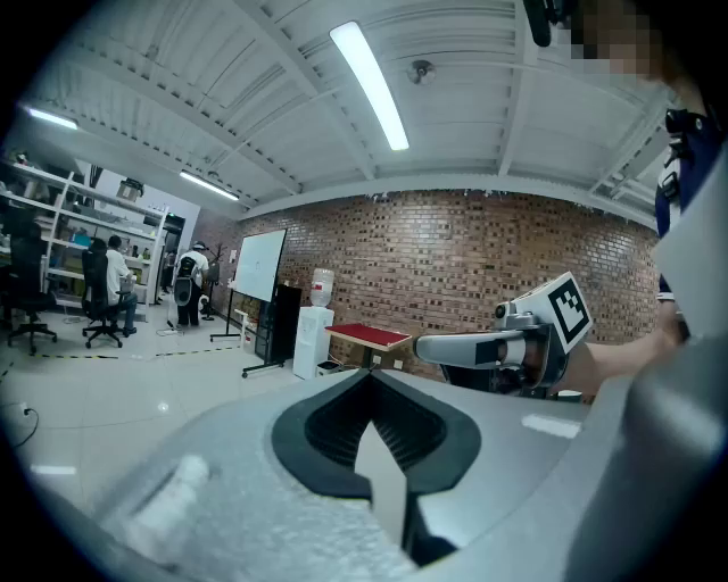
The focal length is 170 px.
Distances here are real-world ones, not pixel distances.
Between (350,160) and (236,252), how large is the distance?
124.80 inches

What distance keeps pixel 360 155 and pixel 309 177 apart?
1.179m

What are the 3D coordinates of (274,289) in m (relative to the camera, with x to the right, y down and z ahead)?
(-0.997, 0.015, 1.766)

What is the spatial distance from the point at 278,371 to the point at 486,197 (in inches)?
121.00

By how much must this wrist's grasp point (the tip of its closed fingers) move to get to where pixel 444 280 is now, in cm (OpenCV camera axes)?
(78.2, -13.1, 152.4)

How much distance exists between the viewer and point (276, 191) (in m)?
2.943

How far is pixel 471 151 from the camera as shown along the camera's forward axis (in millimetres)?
1463

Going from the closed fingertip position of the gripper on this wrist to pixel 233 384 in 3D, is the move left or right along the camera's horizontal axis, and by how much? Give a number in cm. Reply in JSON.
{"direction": "left", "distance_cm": 124.9}

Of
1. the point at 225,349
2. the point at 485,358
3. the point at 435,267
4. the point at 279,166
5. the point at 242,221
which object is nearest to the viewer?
the point at 485,358

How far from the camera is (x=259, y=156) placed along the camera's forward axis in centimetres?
187.7

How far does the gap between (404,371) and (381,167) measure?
2.572 m

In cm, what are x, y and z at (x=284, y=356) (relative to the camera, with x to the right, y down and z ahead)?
(-108.5, 92.7, 211.1)

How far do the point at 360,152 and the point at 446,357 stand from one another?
2267mm

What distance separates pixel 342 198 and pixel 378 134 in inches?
37.85

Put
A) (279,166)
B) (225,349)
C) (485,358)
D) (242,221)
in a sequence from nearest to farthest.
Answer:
(485,358) < (225,349) < (279,166) < (242,221)

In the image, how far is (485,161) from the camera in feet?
5.036

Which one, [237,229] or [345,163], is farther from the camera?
[237,229]

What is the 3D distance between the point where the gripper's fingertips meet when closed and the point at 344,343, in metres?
1.999

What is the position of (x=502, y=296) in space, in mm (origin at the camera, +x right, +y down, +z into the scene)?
(1305, 78, 1388)

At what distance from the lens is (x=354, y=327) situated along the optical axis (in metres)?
1.618

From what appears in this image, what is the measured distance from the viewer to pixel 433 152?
64.66 inches

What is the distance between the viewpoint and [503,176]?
144.1 cm

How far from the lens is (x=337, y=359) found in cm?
200.0

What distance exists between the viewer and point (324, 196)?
7.898 feet

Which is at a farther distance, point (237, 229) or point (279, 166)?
point (237, 229)

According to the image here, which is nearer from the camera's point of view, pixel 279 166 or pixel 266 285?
pixel 266 285

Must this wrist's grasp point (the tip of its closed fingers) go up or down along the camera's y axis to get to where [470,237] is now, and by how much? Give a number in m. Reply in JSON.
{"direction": "up", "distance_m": 0.576}
